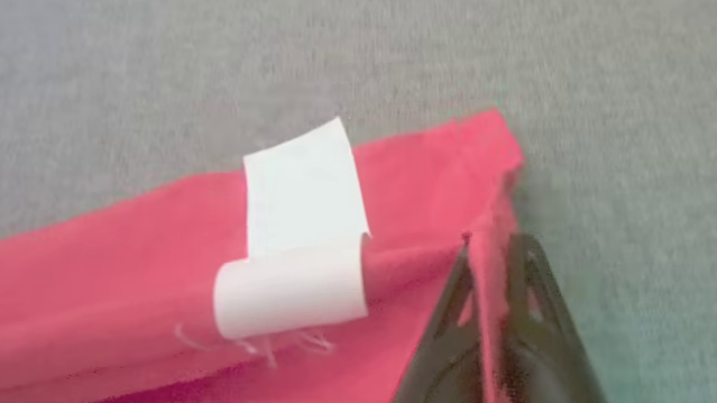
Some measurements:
Point (668, 48) and point (205, 82): which is further from the camera?

Point (205, 82) is the more distant one.

Range to point (76, 130)? [meters]

I'd say 0.232 m.

Point (504, 54) closer than point (711, 213)? Return a boolean.

false

Find the distance between point (129, 34) and the camera. [meters]

Estimated at 0.254 m.

Estimate how far point (504, 54) lies from point (129, 34) in the physical scene. [meters]

Approximately 0.155 m.

Quick check: how far is point (205, 82) from point (76, 130)? [meters]

approx 0.050 m

